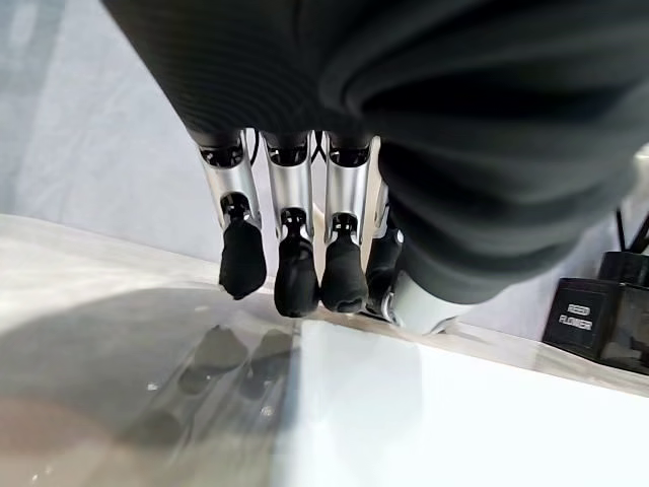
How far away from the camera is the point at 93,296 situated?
0.091 m

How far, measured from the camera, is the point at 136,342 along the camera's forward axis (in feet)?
0.245

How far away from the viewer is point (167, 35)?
0.164 feet

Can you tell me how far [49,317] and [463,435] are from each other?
0.335ft

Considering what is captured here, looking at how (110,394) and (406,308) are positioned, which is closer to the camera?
(110,394)

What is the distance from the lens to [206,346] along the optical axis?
0.266ft

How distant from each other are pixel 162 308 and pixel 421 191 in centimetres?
8.1

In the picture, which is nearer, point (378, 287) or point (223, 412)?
point (223, 412)

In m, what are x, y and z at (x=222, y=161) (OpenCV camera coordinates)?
(-0.041, -0.038, 0.120)

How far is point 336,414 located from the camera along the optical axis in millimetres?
68

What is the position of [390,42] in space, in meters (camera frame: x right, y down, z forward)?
(0.008, -0.028, 0.041)

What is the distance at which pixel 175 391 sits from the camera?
6.2 centimetres

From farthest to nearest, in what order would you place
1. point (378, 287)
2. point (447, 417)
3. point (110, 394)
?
point (378, 287) → point (447, 417) → point (110, 394)

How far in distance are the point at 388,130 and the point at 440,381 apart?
0.241 ft

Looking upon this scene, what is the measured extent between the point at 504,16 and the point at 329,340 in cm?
8.3

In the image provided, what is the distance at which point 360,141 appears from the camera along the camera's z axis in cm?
10.3

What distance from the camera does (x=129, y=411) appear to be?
54 millimetres
